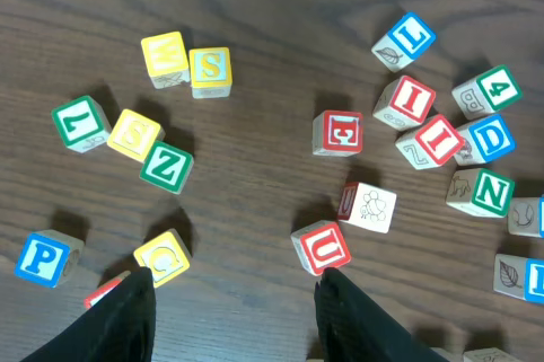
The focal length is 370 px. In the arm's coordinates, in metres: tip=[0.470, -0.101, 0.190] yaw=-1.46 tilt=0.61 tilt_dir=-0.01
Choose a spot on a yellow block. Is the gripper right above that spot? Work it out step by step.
Yellow block: pixel (164, 255)
Spot straight below the gripper: (209, 239)
Error right in the image ≈ -0.031 m
Error up in the image ≈ -0.010 m
Image right, in the arm's axes = (cos(yaw), sin(yaw)) = (cos(-1.46), sin(-1.46)) = (0.111, -0.994)
Image up, in the arm's axes = (-sin(yaw), cos(yaw)) = (0.994, 0.111)
Move = error right × image right + error up × image up = -0.031 × (0.111, -0.994) + (-0.010) × (0.994, 0.111) = (-0.013, 0.030) m
Goal = tip + move = (0.470, -0.101) + (-0.013, 0.030) = (0.457, -0.071) m
Length of the move = √((-0.013)² + 0.030²) = 0.033 m
Lined up (within 0.02 m)? 0.033 ≥ 0.02, so no
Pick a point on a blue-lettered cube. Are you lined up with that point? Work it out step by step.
Blue-lettered cube: pixel (490, 142)
Spot straight below the gripper: (209, 239)
Error right in the image ≈ 0.213 m
Error up in the image ≈ 0.076 m
Image right, in the arm's axes = (cos(yaw), sin(yaw)) = (cos(-1.46), sin(-1.46)) = (0.111, -0.994)
Image up, in the arm's axes = (-sin(yaw), cos(yaw)) = (0.994, 0.111)
Move = error right × image right + error up × image up = 0.213 × (0.111, -0.994) + 0.076 × (0.994, 0.111) = (0.099, -0.203) m
Goal = tip + move = (0.470, -0.101) + (0.099, -0.203) = (0.569, -0.304) m
Length of the move = √(0.099² + (-0.203)²) = 0.226 m
Lined up (within 0.02 m)? 0.226 ≥ 0.02, so no
